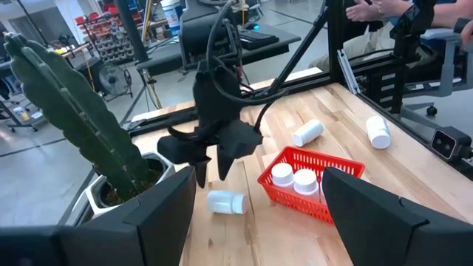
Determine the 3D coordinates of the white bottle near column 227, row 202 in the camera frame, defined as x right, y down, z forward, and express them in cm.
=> [-1.9, 11.4, 40.4]
